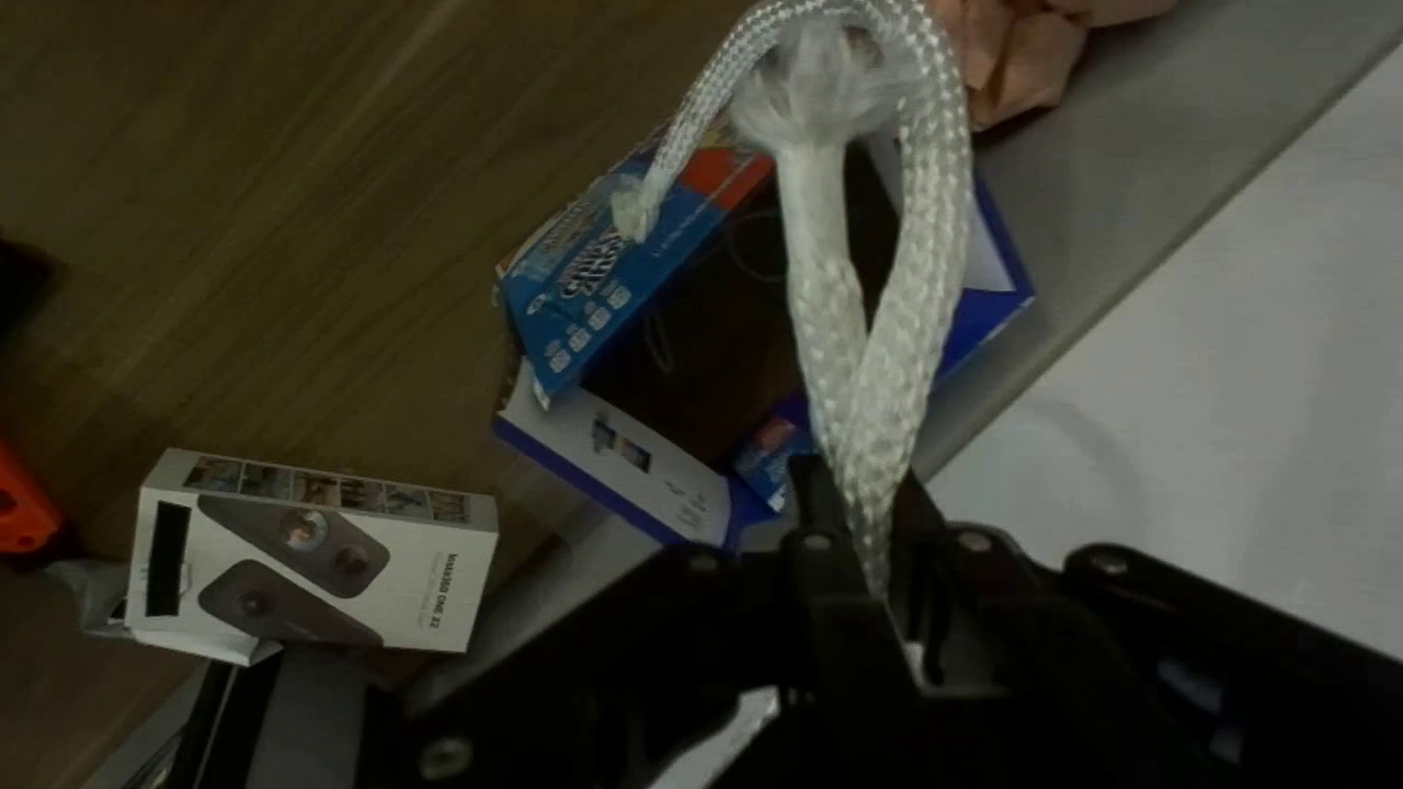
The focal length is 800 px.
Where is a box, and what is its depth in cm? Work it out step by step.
Position in the image: (285, 555)
Endpoints: (299, 640), (325, 472)
Span in the image = sqrt((325 - 299)^2 + (640 - 472)^2) = 170 px
Real span: about 12.5 cm
Distance from the camera = focal length * real span / span in the image = 800 * 12.5 / 170 = 58.8 cm
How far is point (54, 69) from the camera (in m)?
0.472
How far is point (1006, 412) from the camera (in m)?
0.462
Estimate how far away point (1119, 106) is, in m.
0.568
